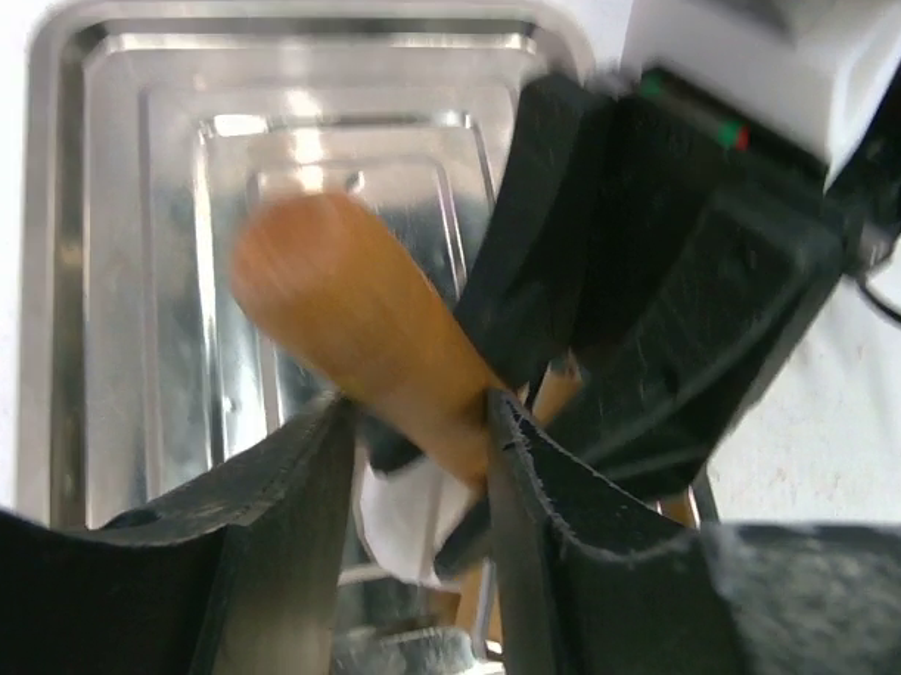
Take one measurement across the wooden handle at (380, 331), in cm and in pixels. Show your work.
Physical span ≈ 2.7 cm
Edge pixels: (339, 387), (423, 276)
Apparent span = √((423 - 339)² + (387 - 276)²) = 139 px
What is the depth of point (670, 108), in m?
0.14
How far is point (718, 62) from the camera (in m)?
0.14
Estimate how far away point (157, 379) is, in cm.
24.6
